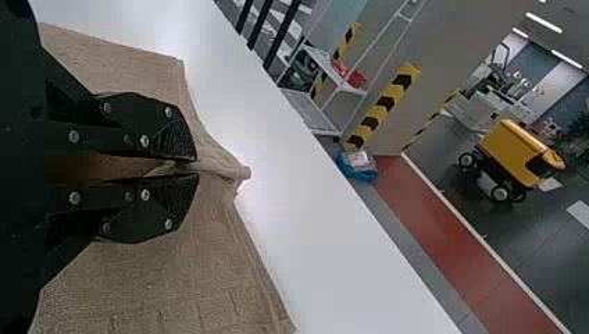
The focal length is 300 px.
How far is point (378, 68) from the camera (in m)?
2.21
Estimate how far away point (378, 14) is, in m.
2.21
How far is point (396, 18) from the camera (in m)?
2.10
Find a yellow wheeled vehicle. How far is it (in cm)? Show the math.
Pixel: (511, 162)
Edge pixels: (487, 134), (533, 188)
Size in the image = √((533 − 487)² + (188 − 134)²) = 71 px
True size ≈ 73.7 cm
Distance from the camera = focal length × true size / size in the image = 300 × 73.7 / 71 = 311.4 cm
